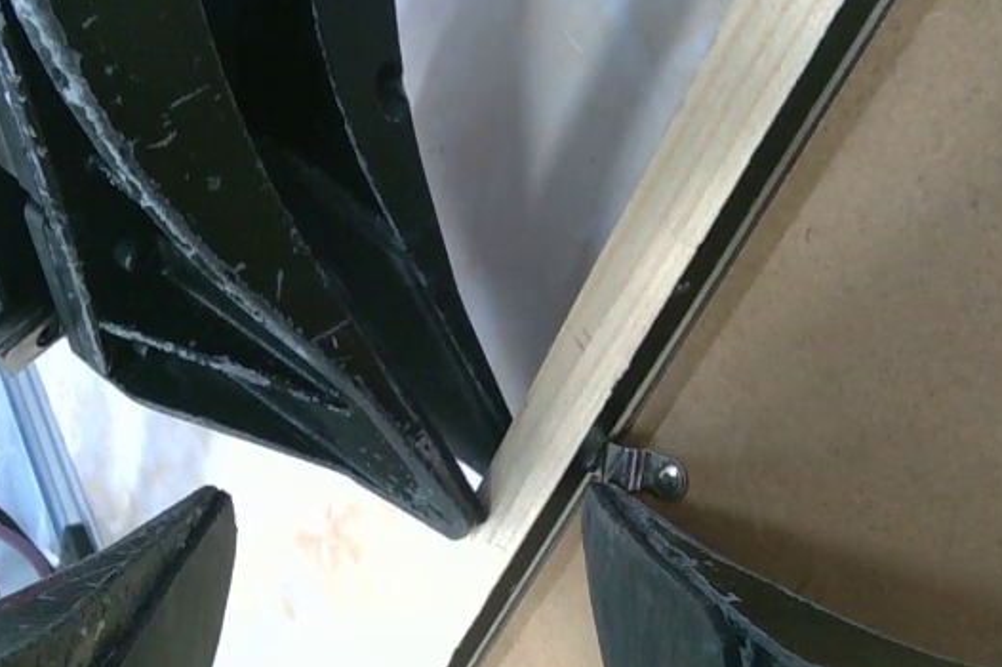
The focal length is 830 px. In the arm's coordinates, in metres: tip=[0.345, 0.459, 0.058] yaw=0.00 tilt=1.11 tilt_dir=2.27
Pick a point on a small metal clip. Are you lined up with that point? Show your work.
Small metal clip: pixel (635, 467)
Spot straight below the gripper: (430, 496)
Offset right in the picture: about 0.030 m
Offset up in the picture: about 0.008 m
Picture right, in the arm's axes = (cos(yaw), sin(yaw)) = (cos(0.00), sin(0.00)) = (1.000, 0.000)
Picture up, in the arm's axes = (-sin(yaw), cos(yaw)) = (0.000, 1.000)
Move = offset right * picture right + offset up * picture up = 0.030 * (1.000, 0.000) + 0.008 * (0.000, 1.000) = (0.030, 0.008) m
Target = tip + move = (0.345, 0.459) + (0.030, 0.008) = (0.375, 0.467) m
Length of the move = sqrt(0.030^2 + 0.008^2) = 0.031 m
Lined up (within 0.02 m)? 0.031 >= 0.02, so no
